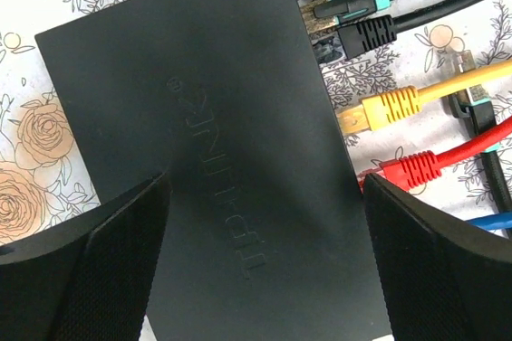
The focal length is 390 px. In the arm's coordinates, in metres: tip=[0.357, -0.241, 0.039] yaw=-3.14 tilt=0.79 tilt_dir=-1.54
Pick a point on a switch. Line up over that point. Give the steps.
Switch: pixel (206, 89)
Spot straight below the gripper: (268, 176)
Error right in the picture ≈ -0.024 m
Error up in the picture ≈ 0.034 m
Picture right, in the arm's axes = (cos(yaw), sin(yaw)) = (cos(-3.14), sin(-3.14)) = (-1.000, -0.002)
Picture up, in the arm's axes = (-sin(yaw), cos(yaw)) = (0.002, -1.000)
Move = error right * picture right + error up * picture up = -0.024 * (-1.000, -0.002) + 0.034 * (0.002, -1.000) = (0.024, -0.034) m
Goal = tip + move = (0.357, -0.241) + (0.024, -0.034) = (0.381, -0.275) m
Length of the move = sqrt(0.024^2 + (-0.034)^2) = 0.042 m
Lined up to begin with (within 0.02 m)? 0.042 >= 0.02, so no
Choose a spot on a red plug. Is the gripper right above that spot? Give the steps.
Red plug: pixel (404, 169)
Spot straight below the gripper: (268, 176)
Error right in the picture ≈ 0.054 m
Error up in the picture ≈ 0.002 m
Picture right, in the arm's axes = (cos(yaw), sin(yaw)) = (cos(-3.14), sin(-3.14)) = (-1.000, -0.002)
Picture up, in the arm's axes = (-sin(yaw), cos(yaw)) = (0.002, -1.000)
Move = error right * picture right + error up * picture up = 0.054 * (-1.000, -0.002) + 0.002 * (0.002, -1.000) = (-0.054, -0.002) m
Goal = tip + move = (0.357, -0.241) + (-0.054, -0.002) = (0.303, -0.243) m
Length of the move = sqrt((-0.054)^2 + (-0.002)^2) = 0.054 m
Lined up (within 0.02 m)? 0.054 >= 0.02, so no
